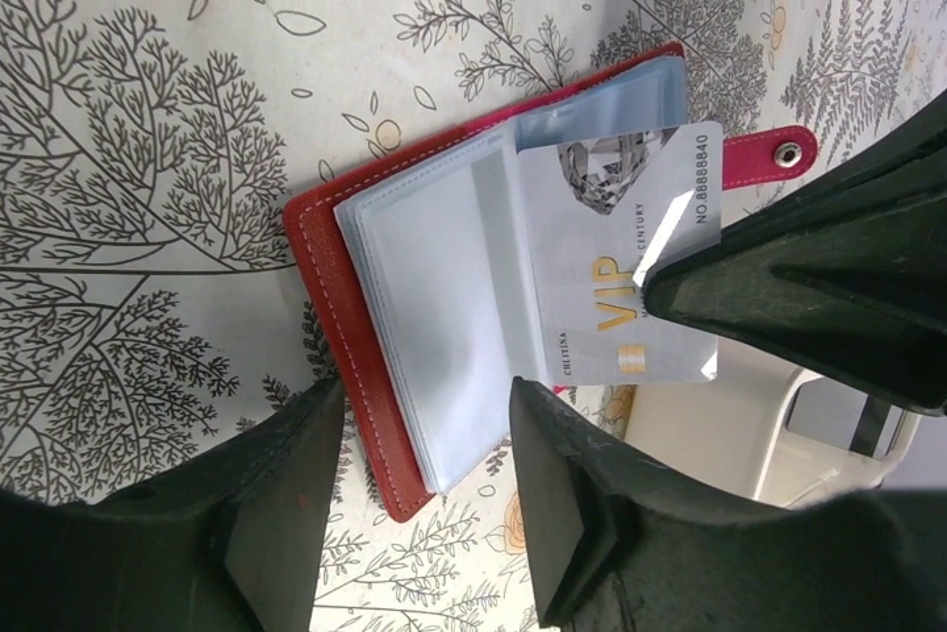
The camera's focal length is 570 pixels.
Am I closer to the wallet at column 404, row 233 or to the pale credit card at column 621, row 191?
Answer: The wallet sits closer.
Do you know how far the fingertips are from the red card holder at column 320, row 250 (centimeters)?
Answer: The fingertips are 4.7 centimeters from the red card holder at column 320, row 250.
